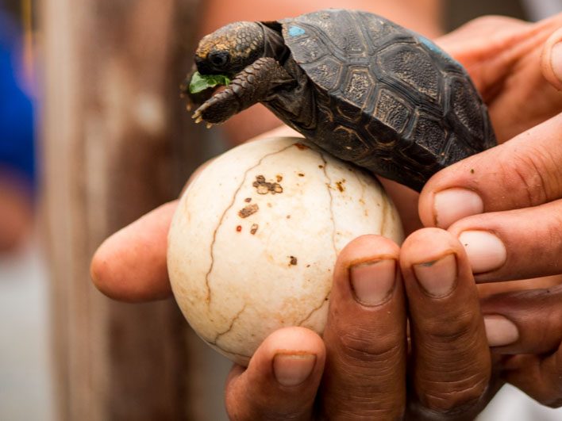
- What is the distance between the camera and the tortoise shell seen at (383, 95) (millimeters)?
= 253
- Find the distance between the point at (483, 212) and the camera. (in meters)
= 0.257
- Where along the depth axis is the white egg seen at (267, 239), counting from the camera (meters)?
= 0.246
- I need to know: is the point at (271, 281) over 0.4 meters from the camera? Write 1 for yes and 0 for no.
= 0
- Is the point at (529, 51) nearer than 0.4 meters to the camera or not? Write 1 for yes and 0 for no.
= 1
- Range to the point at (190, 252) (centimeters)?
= 25.3
